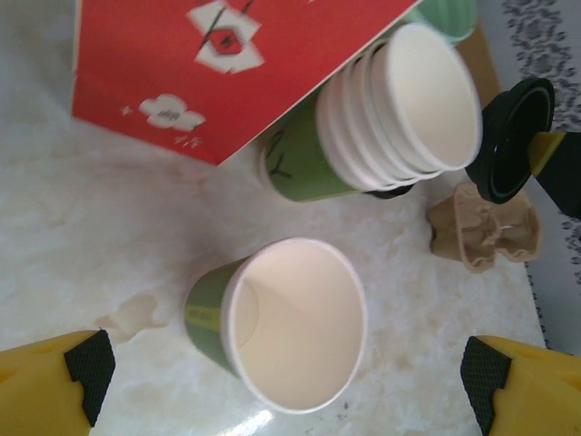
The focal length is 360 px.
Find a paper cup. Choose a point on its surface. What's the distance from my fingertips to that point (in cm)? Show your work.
Where the fingertips would meet: pixel (287, 351), depth ≈ 9.4 cm
Paper cup: pixel (295, 318), depth ≈ 24.5 cm
Forward = object depth - fingertip depth = 24.5 - 9.4 = 15.1 cm
Right of the fingertips ≈ 0.7 cm
Down from the fingertips ≈ 3.2 cm
Distance = √(forward² + right² + down²) = √(15.1² + 0.7² + 3.2²) = 15.5 cm
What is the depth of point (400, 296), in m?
0.391
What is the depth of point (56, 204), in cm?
22.6
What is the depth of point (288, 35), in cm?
15.5
